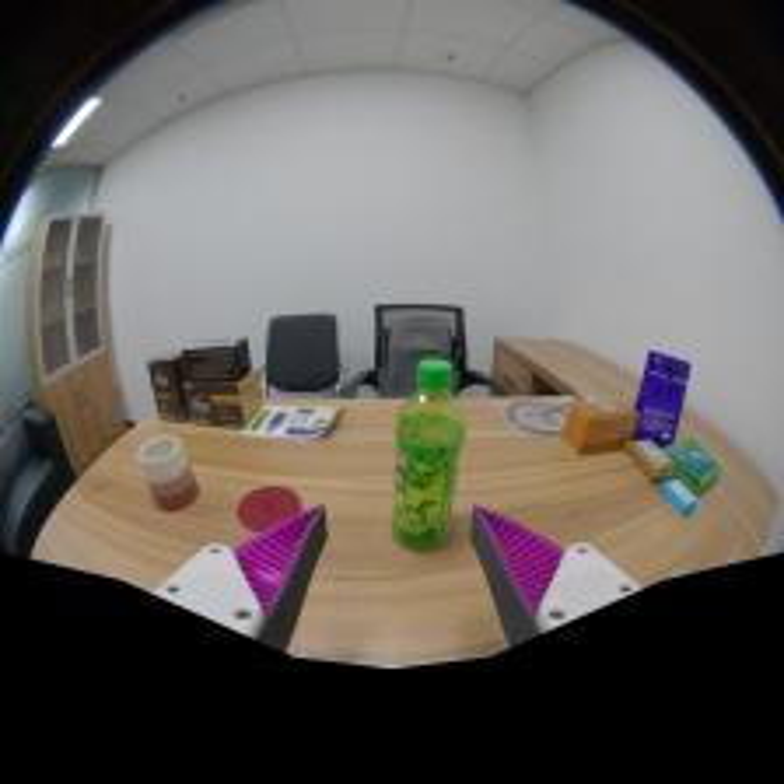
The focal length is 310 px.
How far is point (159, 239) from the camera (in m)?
1.410
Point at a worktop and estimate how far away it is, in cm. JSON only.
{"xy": [369, 603], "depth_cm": 23.4}
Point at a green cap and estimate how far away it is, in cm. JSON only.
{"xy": [435, 372], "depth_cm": 24.2}
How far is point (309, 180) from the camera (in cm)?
139.9
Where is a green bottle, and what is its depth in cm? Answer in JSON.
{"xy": [425, 460], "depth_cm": 25.2}
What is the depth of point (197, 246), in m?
1.472
